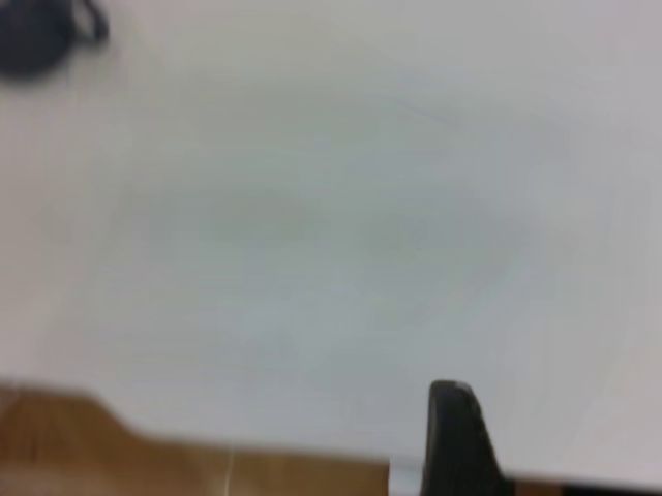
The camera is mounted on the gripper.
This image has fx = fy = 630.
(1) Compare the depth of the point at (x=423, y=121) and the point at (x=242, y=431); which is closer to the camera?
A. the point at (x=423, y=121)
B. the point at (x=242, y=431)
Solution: B. the point at (x=242, y=431)
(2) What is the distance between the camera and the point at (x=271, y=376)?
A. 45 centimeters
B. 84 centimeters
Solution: A. 45 centimeters
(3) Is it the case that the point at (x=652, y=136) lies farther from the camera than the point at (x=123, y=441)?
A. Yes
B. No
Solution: A. Yes
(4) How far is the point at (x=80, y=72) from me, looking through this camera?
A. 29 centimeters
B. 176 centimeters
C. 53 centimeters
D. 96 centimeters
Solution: C. 53 centimeters
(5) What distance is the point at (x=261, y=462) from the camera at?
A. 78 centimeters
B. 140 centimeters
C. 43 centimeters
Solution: C. 43 centimeters
